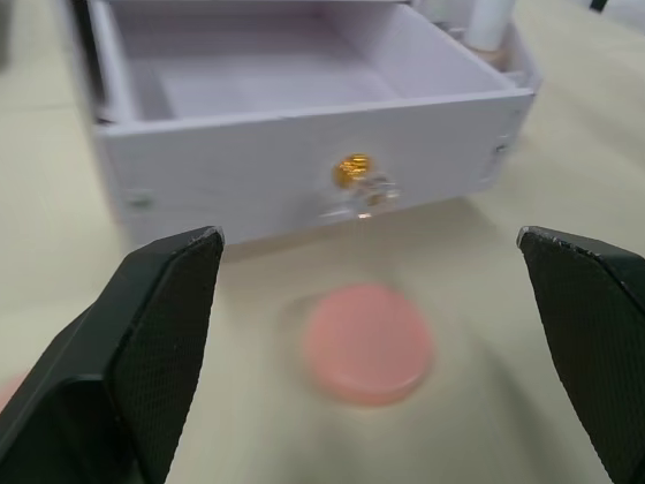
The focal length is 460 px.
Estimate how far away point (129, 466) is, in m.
0.061
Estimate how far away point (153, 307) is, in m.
0.065
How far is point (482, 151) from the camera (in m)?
0.194
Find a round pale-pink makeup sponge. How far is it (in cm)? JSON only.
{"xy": [367, 345], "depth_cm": 20.9}
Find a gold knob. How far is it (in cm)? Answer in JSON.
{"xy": [357, 166], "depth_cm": 16.5}
